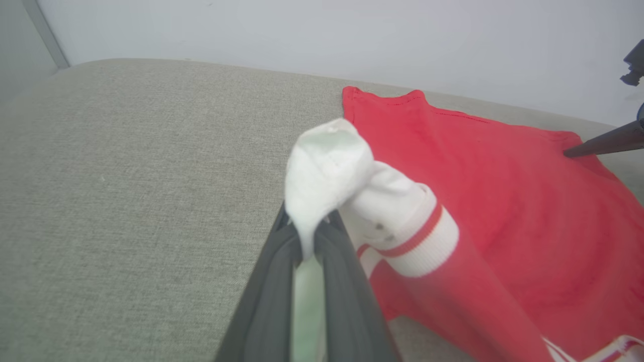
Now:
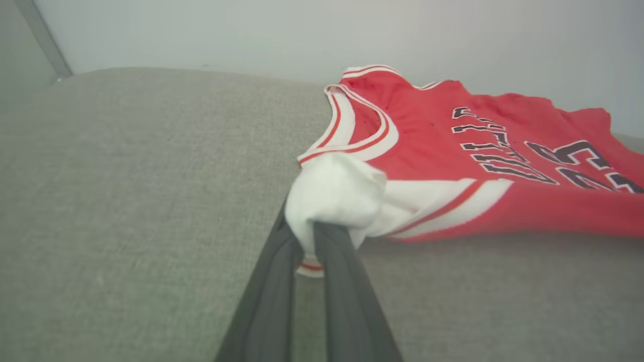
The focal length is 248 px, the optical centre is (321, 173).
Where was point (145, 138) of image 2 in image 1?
[132, 103]
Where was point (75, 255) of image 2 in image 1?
[85, 168]
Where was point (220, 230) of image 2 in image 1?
[183, 156]
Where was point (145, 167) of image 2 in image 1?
[133, 121]
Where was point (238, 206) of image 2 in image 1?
[196, 143]
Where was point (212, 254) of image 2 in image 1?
[176, 167]
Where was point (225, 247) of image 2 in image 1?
[185, 164]
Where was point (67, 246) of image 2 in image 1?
[79, 163]
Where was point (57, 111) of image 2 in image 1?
[64, 87]
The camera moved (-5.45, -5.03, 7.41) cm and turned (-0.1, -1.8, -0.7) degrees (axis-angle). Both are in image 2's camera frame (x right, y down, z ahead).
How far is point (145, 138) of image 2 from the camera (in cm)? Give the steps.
In image 1: (132, 103)
Lens distortion: small
With the camera's turn undone = (132, 103) rotated by (0.1, 1.8, 0.7) degrees = (145, 102)
Disparity in y = 102 − 138 = -36 px
Pixels from centre = 102 − 173 = -71 px
Depth = (focal length × move down − pixels from centre × move ahead) / disparity = (248 × (-5.03) − (-71) × 7.41) / (-36) = (-1247.44 − (-526.11)) / (-36) = -721.33 / (-36) = 20.0 cm
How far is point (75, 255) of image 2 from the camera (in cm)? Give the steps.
In image 1: (85, 168)
Lens distortion: too large to triangulate
Estimated depth ≈ 12.5 cm
